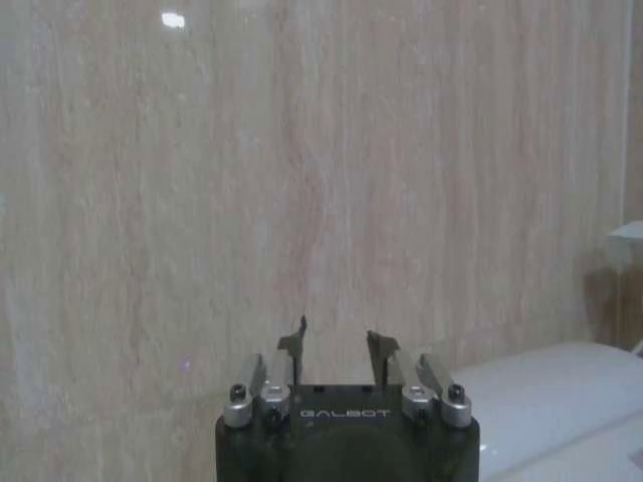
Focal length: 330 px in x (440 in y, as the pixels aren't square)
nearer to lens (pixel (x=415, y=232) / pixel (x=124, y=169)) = Pixel (x=124, y=169).
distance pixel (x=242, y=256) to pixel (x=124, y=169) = 13.3 cm.
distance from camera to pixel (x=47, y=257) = 29.7 cm.
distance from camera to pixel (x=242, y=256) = 36.7 cm.
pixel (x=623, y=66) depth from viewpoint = 66.4 cm.
